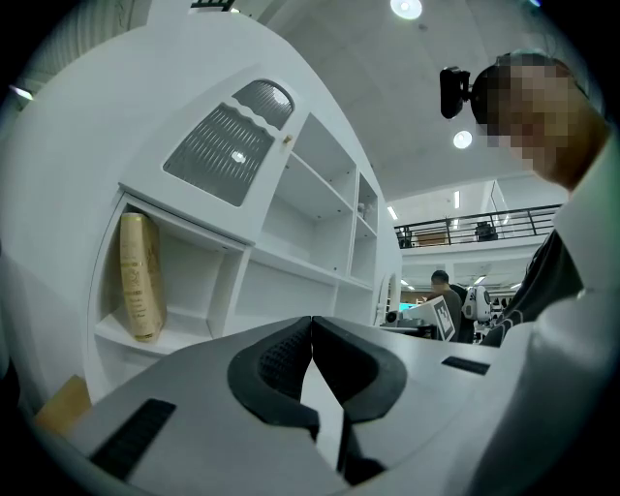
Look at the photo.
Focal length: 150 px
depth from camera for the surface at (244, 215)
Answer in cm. The camera is 30.2 centimeters from the surface at (244, 215).
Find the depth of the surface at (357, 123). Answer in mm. Around 3437 millimeters.
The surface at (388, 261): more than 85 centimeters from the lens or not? yes
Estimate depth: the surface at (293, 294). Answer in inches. About 27.0 inches.
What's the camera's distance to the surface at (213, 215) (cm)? Roughly 25.8 centimeters.
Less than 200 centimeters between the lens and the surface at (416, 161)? no
